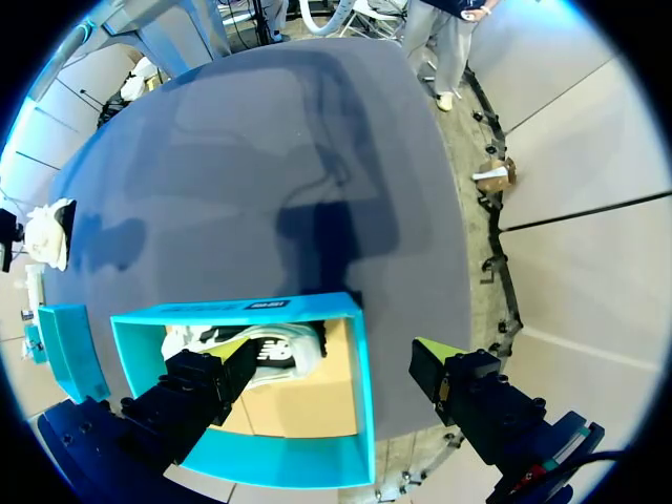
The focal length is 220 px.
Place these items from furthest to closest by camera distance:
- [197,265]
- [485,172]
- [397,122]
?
[485,172]
[397,122]
[197,265]

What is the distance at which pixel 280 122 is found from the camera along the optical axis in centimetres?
36.1

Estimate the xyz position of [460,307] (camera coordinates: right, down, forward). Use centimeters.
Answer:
(23.4, 9.3, 35.8)

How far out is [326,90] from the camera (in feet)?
1.21

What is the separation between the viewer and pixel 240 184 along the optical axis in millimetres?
353

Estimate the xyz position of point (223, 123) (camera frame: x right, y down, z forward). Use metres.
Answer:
(-0.230, -0.277, 0.357)

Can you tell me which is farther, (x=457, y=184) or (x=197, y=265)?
(x=457, y=184)

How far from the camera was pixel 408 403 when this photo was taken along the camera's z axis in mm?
346

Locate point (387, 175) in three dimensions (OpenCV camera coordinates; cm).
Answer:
(9.4, -14.2, 36.4)

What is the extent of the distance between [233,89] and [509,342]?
75.64 inches

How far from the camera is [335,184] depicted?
0.36 meters

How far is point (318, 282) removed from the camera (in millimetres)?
351

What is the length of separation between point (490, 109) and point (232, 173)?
1.95 meters

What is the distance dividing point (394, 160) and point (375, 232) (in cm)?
14.2

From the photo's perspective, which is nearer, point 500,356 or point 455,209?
point 455,209

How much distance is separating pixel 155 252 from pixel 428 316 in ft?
1.76

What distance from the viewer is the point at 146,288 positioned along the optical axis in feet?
1.11

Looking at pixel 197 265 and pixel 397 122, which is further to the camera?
pixel 397 122

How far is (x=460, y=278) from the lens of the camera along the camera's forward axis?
36.1cm

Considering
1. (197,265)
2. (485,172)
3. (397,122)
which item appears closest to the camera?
(197,265)

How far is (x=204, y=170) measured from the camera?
13.86 inches

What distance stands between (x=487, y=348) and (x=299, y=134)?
1602 millimetres

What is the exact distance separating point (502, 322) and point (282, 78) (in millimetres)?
1705
